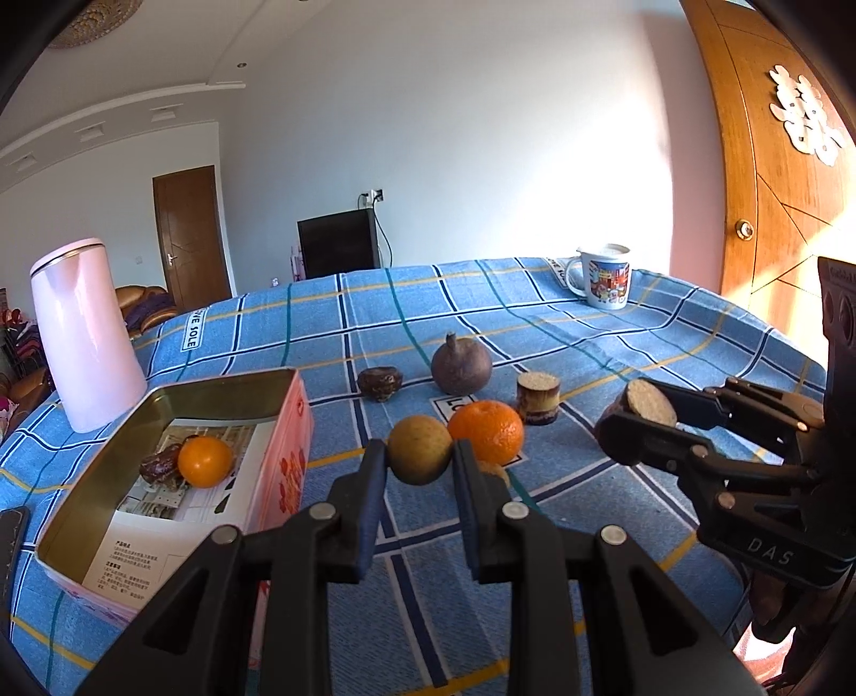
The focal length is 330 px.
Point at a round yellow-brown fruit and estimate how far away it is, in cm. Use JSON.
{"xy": [419, 456], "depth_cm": 11.0}
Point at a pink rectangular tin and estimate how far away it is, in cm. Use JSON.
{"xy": [279, 461], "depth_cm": 15.4}
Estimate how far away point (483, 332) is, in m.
0.393
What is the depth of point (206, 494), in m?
0.172
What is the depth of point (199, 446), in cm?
17.4
